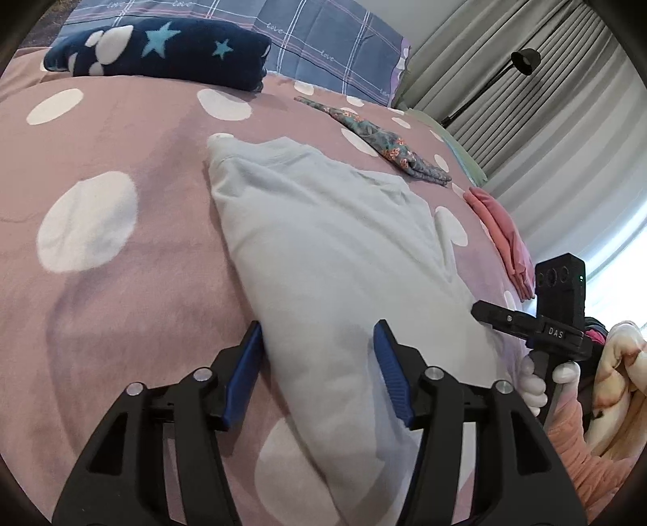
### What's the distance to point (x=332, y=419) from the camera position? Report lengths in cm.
Approximately 8.8 cm.

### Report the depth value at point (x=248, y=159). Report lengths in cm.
Roughly 15.6 cm from the viewpoint.

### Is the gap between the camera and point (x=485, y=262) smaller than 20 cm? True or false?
false

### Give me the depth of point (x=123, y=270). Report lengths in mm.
Roughly 85 mm.

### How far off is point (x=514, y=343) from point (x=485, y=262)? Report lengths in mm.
They're about 147 mm apart.

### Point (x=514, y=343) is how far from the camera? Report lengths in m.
0.227 m or so.

